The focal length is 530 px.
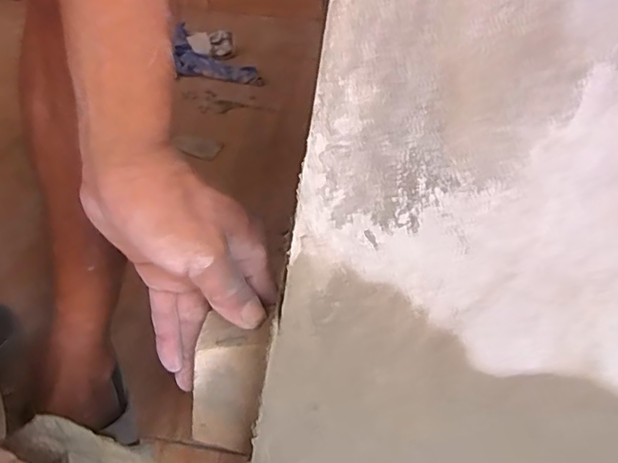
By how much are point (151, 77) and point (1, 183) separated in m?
0.698

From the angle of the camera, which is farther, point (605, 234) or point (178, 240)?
point (178, 240)

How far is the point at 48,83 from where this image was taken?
1.086 ft

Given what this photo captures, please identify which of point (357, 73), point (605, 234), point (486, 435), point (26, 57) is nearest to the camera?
point (357, 73)

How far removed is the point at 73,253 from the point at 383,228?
271 millimetres

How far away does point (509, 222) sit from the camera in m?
0.197

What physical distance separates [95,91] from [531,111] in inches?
7.17

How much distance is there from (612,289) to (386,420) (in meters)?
0.113

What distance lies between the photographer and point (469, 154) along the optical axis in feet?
0.603

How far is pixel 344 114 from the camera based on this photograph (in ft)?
0.582

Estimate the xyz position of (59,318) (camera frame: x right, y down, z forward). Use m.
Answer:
(-0.195, 0.068, 0.395)

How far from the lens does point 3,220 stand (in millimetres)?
729

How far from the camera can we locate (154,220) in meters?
0.239

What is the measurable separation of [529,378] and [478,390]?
0.021m

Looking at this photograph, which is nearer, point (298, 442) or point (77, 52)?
point (77, 52)

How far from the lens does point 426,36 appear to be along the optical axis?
16.3cm

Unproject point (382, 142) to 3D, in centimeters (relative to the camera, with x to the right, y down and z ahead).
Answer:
(2.4, -3.0, 18.3)

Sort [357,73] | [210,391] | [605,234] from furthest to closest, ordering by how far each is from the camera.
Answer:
1. [210,391]
2. [605,234]
3. [357,73]

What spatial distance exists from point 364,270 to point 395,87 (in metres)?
0.073

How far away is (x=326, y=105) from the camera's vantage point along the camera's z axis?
0.577 feet

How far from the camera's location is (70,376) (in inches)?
15.87

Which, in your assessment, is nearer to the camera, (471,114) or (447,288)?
(471,114)

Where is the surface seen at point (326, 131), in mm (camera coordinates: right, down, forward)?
(5, -34, 181)
